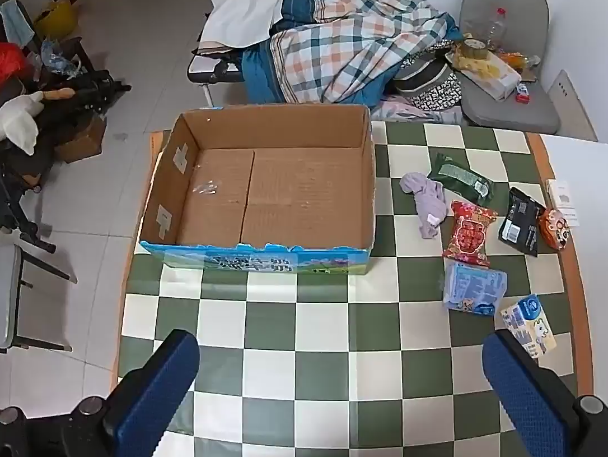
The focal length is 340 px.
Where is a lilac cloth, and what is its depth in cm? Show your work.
Pixel: (426, 199)
Endpoints: (415, 172), (439, 227)
Size in the image = √((439 − 415)² + (227 − 172)²) = 60 px
Real size ≈ 10.0 cm
Distance from the camera = focal length × real size / size in the image = 340 × 10.0 / 60 = 56.7 cm
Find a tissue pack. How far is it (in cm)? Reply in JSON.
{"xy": [531, 319], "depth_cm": 44.9}
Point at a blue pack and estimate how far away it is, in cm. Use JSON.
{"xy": [472, 289], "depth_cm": 49.7}
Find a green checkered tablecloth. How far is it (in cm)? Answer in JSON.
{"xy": [282, 354], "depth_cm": 49.1}
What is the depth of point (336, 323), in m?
0.511
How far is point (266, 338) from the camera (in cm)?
50.1
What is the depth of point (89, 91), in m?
1.413
